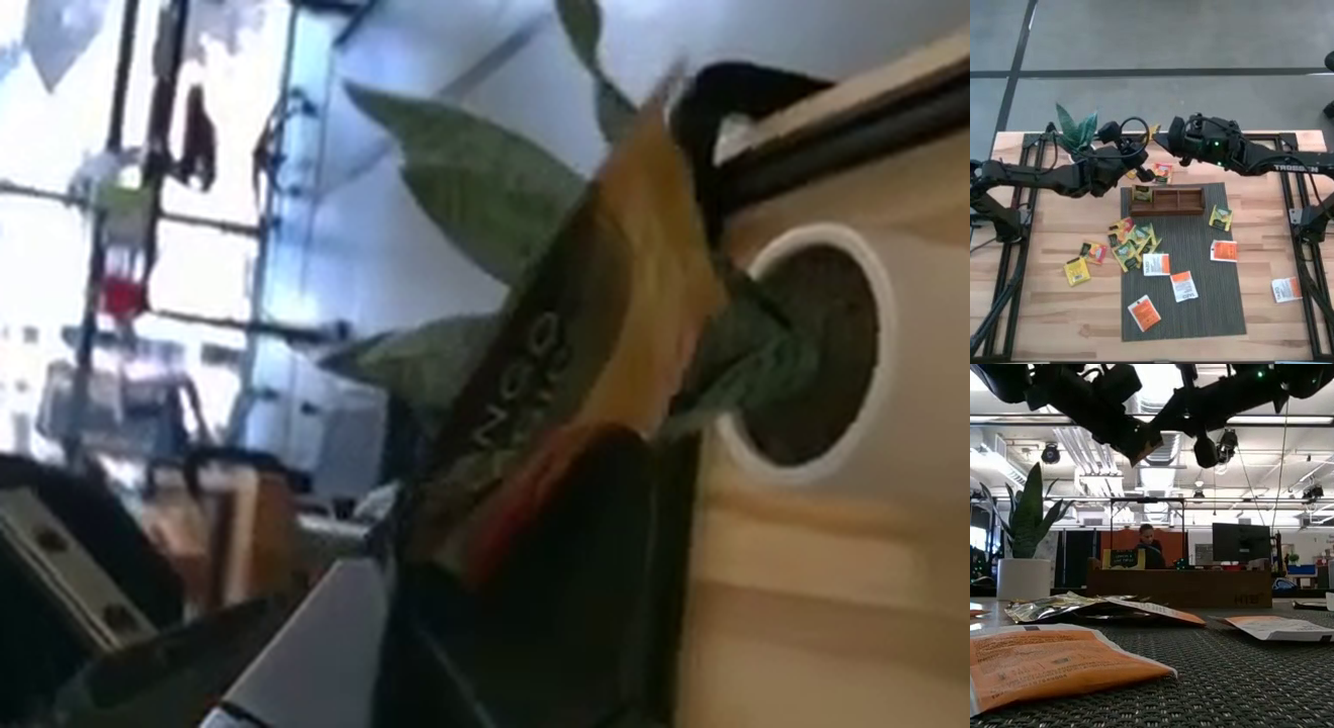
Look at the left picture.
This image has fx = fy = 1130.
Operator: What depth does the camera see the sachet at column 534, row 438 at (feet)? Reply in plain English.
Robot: Close to 0.4 ft.
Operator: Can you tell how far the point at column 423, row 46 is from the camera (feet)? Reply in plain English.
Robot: 12.3 ft from the camera.
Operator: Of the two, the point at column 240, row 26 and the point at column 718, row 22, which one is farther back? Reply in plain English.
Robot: The point at column 240, row 26 is further.
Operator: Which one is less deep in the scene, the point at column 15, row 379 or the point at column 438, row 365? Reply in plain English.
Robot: The point at column 438, row 365 is in front.
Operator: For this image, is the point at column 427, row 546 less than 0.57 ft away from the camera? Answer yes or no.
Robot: Yes.
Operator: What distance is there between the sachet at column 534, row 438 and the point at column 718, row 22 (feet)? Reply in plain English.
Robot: Best guess: 7.2 ft.
